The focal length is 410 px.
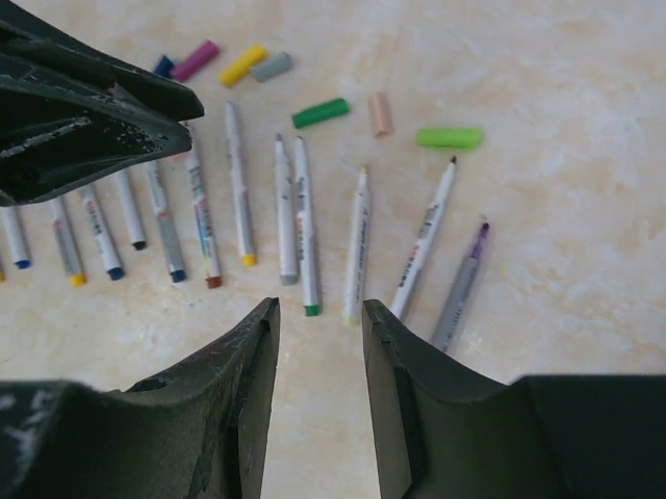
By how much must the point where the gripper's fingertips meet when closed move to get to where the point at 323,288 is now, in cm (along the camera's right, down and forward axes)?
(-0.3, 0.5, 13.9)

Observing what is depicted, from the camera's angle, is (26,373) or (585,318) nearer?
(585,318)

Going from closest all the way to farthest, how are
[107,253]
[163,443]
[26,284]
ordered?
[163,443] < [107,253] < [26,284]

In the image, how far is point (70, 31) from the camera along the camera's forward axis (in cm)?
36.0

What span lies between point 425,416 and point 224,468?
3.6 cm

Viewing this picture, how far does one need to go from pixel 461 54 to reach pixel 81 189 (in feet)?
1.021

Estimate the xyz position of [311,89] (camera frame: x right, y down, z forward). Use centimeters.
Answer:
(-1.6, -12.3, 30.7)

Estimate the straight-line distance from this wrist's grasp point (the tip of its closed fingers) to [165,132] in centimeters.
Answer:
9.1

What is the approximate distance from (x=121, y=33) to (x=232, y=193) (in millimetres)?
184

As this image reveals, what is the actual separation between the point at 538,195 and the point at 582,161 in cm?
3.6

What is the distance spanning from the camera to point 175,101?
0.168 meters

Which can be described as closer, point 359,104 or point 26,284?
point 359,104

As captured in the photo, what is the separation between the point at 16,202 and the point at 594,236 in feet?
1.023

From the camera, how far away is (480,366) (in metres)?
0.262

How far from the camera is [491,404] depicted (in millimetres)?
42

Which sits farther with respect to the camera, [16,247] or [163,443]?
[16,247]

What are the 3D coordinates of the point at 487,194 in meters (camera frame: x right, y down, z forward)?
(0.104, -0.039, 0.273)

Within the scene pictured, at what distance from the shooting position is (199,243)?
31.1 cm

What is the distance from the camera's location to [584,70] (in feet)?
0.886

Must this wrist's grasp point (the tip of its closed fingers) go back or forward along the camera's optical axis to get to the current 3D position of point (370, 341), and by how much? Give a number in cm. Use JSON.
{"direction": "back", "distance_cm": 2.3}

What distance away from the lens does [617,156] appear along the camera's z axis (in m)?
0.260

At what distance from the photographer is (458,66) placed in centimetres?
28.7

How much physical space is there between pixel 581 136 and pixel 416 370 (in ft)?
0.834

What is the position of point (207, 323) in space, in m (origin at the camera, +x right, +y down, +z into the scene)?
(-0.093, 0.053, 0.303)

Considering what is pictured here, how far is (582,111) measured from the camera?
26.7 centimetres

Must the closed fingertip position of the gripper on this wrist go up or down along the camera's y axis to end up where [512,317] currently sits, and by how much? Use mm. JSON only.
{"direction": "down", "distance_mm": 22}

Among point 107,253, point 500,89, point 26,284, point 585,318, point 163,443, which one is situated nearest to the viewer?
point 163,443
